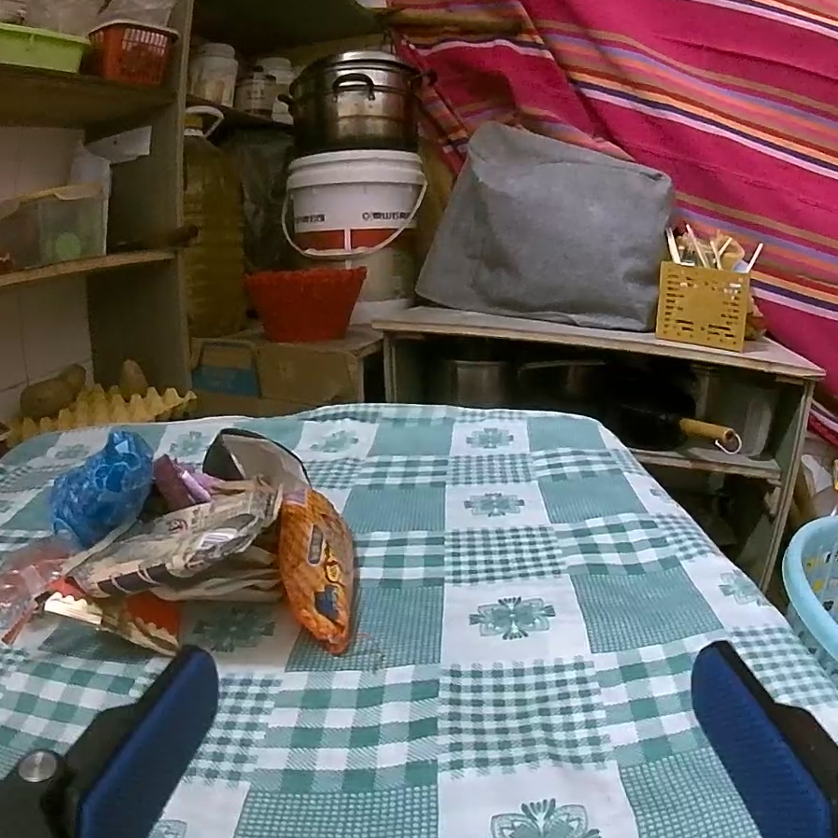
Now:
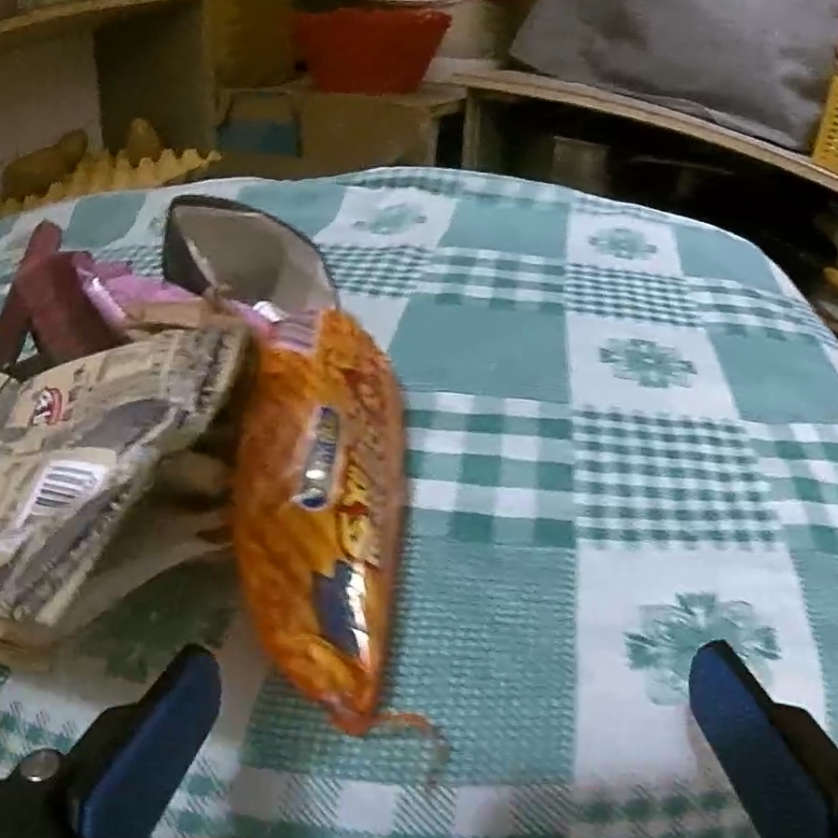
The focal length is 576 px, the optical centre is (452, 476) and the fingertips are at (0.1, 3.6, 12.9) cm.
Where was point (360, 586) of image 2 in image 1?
[338, 592]
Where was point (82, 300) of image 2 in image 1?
[181, 481]
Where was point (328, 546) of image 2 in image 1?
[321, 580]
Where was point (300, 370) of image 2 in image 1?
[302, 511]
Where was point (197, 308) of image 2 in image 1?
[251, 484]
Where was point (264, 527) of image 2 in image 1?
[293, 573]
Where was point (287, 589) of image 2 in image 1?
[305, 595]
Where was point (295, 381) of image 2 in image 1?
[300, 515]
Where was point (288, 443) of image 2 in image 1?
[300, 539]
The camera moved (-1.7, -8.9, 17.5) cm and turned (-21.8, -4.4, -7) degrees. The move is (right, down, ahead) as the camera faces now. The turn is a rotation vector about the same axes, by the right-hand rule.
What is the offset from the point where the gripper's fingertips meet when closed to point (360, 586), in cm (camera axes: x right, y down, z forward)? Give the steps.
In image 1: (338, 592)
Lens distortion: small
Corrected for the turn = (338, 592) rotated by (21.8, 4.4, 7) degrees = (384, 359)
Disparity in y = 359 - 586 = -227 px
Pixels from centre = 359 - 476 = -117 px
Depth = (focal length * move down - pixels from centre * move ahead) / disparity = (576 * (-8.9) - (-117) * 17.5) / (-227) = (-5126.4 - (-2047.5)) / (-227) = -3078.9 / (-227) = 13.6 cm
Right of the camera = (x - centre x) * depth / focal length = (360 - 452) * 13.6 / 576 = -2.2 cm
Down from the camera = (y - centre y) * depth / focal length = (586 - 476) * 13.6 / 576 = 2.6 cm
From the fingertips = (right, down, depth) - fingertips = (-2.2, 2.6, 13.6) - (0.1, 3.6, 12.9) = (-2.3, -1.0, 0.7) cm
Between the fingers? maybe
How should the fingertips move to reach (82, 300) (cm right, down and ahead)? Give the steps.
In image 1: (181, 481)
Lens distortion: too large to triangulate
Estimated depth ~ 15.5 cm
Right of the camera ~ -12.2 cm
Down from the camera ~ -5.9 cm
From the fingertips = (right, down, depth) - fingertips = (-12.2, -5.9, 15.5) - (0.1, 3.6, 12.9) = (-12.3, -9.5, 2.6) cm
Between the fingers? no
